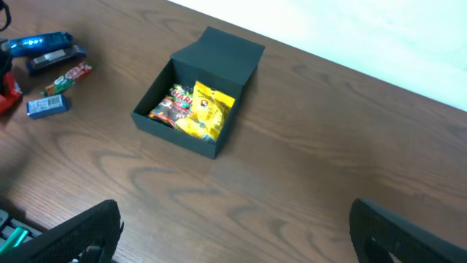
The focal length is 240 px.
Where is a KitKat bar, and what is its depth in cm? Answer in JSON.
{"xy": [78, 72], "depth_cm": 61.4}
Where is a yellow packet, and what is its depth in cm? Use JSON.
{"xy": [211, 105], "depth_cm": 57.5}
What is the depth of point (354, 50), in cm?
71.8
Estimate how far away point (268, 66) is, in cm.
71.9
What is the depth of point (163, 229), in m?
0.478
